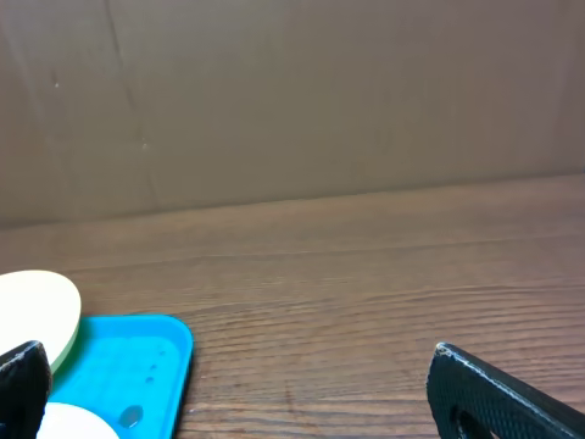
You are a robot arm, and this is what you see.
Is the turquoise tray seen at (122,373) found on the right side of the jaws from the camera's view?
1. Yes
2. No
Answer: 2. No
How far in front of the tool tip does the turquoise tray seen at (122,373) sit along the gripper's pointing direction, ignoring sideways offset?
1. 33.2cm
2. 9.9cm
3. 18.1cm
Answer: 3. 18.1cm
